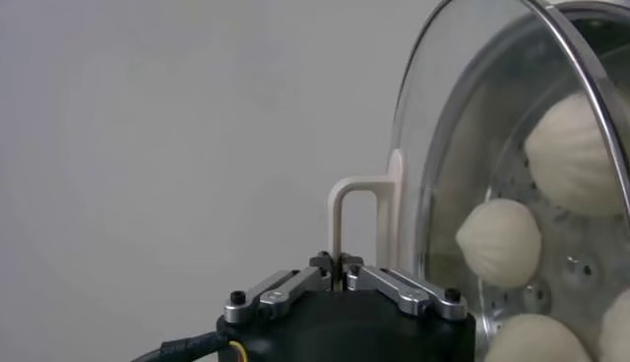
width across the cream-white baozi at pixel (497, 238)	6.3 centimetres
